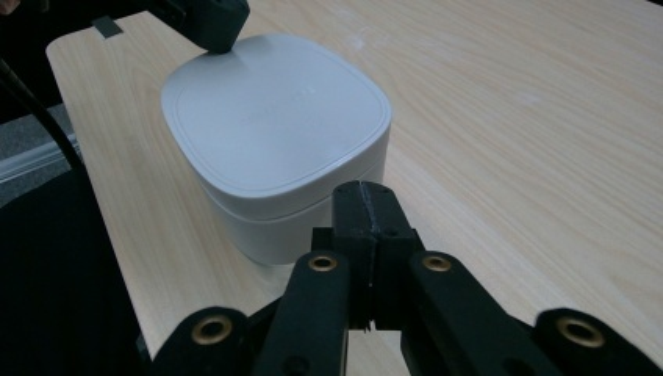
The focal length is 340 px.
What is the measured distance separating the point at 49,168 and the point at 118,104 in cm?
100.2

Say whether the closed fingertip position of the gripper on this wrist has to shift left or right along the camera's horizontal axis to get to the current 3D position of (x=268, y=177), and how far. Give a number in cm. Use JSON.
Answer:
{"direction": "left", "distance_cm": 2.8}

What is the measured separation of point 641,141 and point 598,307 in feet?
0.518

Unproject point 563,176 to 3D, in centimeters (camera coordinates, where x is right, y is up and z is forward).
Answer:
(17.1, 0.8, 24.8)

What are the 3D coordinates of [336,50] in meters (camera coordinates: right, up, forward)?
(0.006, 0.139, 0.347)

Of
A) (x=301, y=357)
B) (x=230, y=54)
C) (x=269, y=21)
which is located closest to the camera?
(x=301, y=357)

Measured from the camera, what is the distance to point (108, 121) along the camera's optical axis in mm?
292

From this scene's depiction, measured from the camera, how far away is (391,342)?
0.604 feet

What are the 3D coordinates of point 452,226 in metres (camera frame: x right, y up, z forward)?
(0.081, -0.026, 0.225)

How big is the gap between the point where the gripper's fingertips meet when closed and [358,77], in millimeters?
55

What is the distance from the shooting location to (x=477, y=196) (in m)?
0.239

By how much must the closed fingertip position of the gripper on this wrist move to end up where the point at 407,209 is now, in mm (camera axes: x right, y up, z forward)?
(44, -8, 121)

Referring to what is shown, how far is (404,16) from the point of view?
0.385 meters

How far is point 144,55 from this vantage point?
0.350 m

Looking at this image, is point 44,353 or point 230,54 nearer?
point 230,54

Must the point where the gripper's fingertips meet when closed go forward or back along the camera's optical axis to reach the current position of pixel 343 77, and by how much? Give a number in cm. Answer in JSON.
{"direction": "forward", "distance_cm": 2.3}

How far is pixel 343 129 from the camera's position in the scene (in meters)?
0.118

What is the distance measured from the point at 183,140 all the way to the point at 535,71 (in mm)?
334

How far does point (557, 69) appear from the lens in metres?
0.322

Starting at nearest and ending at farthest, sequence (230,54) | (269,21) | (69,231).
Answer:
(230,54)
(69,231)
(269,21)

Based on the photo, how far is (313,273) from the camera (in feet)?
0.222

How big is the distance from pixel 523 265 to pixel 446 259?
167 mm

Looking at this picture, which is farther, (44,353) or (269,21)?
(269,21)

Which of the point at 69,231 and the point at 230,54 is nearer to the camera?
the point at 230,54

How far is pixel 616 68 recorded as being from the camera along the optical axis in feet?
1.055

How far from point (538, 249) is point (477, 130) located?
0.106m

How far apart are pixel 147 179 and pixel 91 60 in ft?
0.620
